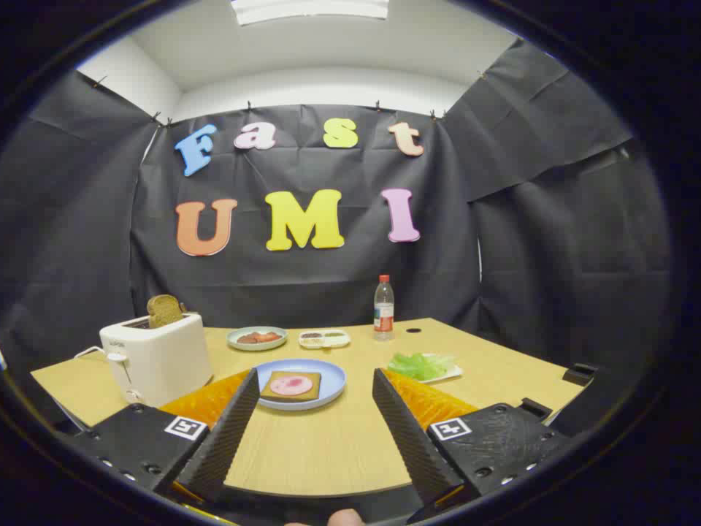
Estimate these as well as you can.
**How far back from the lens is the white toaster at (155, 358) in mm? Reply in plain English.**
The white toaster at (155, 358) lies at roughly 209 millimetres from the camera.

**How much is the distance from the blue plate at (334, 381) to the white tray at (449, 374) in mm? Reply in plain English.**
The direct distance between the blue plate at (334, 381) and the white tray at (449, 374) works out to 233 millimetres.

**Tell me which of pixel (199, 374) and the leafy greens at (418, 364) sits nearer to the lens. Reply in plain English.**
Depth-wise, of pixel (199, 374) and the leafy greens at (418, 364), the nearer is pixel (199, 374).

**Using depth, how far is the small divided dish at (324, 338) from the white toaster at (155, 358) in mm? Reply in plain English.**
The segment joining the small divided dish at (324, 338) and the white toaster at (155, 358) has a length of 533 millimetres.

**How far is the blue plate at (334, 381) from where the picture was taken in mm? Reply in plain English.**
From the lens, the blue plate at (334, 381) is about 394 millimetres away.

